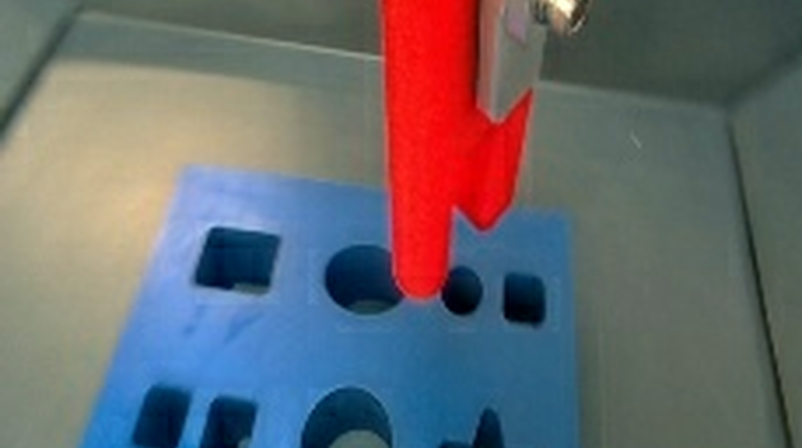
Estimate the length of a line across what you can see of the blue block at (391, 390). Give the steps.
Real size ≈ 22.8 cm
Opposite edges: (103, 390), (576, 390)
Size in the image = 576 - 103 = 473 px
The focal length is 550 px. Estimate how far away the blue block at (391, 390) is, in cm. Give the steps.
Distance = focal length × real size / size in the image = 550 × 22.8 / 473 = 26.5 cm
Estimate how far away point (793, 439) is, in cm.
30.0
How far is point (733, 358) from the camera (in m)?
0.33
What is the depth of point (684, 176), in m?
0.39
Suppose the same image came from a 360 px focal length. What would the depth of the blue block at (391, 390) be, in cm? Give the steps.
Distance = focal length × real size / size in the image = 360 × 22.8 / 473 = 17.4 cm
